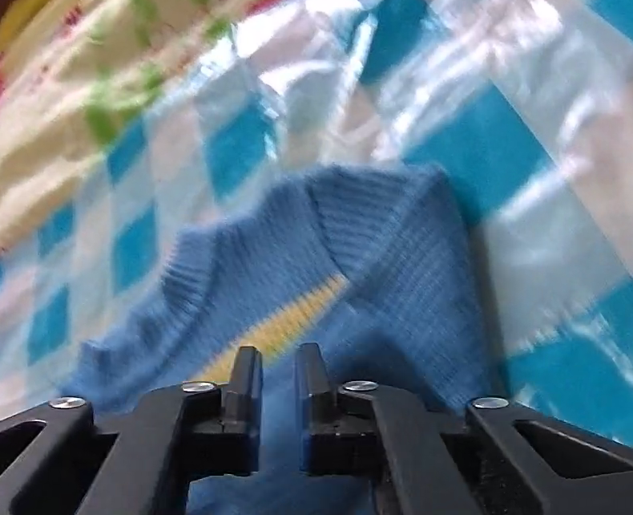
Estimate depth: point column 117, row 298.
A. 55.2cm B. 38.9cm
B

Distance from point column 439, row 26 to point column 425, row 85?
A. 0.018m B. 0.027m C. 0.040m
C

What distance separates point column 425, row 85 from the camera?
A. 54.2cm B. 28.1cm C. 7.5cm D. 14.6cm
B

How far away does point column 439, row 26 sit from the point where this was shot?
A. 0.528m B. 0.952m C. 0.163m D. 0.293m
D

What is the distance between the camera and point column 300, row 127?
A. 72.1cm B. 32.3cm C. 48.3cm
B

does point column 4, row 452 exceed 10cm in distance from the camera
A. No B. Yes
A

